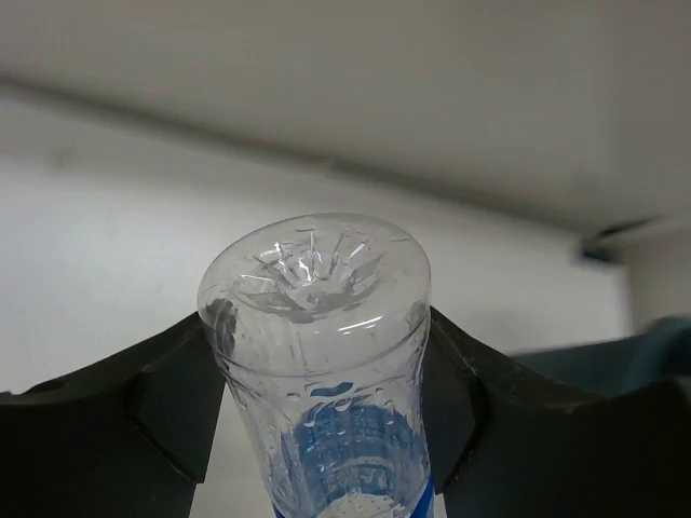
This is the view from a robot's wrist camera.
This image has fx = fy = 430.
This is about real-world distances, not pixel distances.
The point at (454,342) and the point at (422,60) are 30.9 centimeters apart.
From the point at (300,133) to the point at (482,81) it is 19.7 centimeters.
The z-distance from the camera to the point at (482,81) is 36.8 centimeters.
